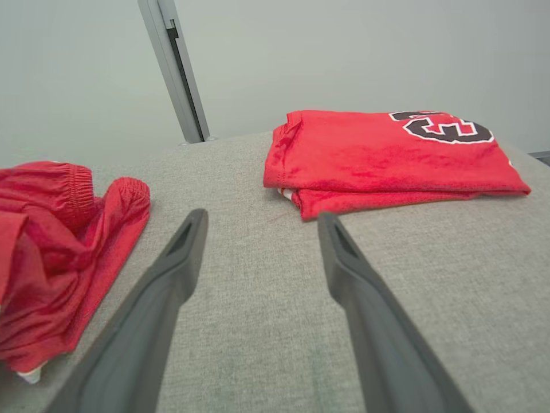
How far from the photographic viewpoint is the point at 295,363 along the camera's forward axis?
0.15m

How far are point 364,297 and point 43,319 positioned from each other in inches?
7.20

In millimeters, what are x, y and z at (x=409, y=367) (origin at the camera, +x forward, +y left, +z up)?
(58, -28, -33)

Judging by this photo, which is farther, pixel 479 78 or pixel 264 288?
pixel 479 78

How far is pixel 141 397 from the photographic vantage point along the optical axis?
2.18 inches

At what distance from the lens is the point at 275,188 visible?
9.57 inches

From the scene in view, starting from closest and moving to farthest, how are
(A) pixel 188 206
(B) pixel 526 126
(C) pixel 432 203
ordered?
(C) pixel 432 203
(A) pixel 188 206
(B) pixel 526 126

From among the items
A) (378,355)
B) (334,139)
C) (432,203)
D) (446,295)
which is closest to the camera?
(378,355)

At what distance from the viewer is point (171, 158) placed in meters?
0.36

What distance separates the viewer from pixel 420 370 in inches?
2.25

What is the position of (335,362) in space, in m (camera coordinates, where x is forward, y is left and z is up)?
(0.150, -0.032, -0.084)

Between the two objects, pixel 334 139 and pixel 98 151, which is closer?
pixel 334 139

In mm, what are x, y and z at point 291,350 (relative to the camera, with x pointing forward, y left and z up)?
(157, -9, -80)

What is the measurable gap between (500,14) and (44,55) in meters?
0.95

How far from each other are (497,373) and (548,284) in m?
0.07

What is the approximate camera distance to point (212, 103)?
63.6 cm

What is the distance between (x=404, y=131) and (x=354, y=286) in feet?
0.81

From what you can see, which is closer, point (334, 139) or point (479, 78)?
point (334, 139)

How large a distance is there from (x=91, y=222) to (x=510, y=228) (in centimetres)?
32.1

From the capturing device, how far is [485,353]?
0.477ft

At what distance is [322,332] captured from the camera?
16.2 centimetres

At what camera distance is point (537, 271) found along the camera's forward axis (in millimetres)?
178

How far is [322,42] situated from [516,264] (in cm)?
55.1
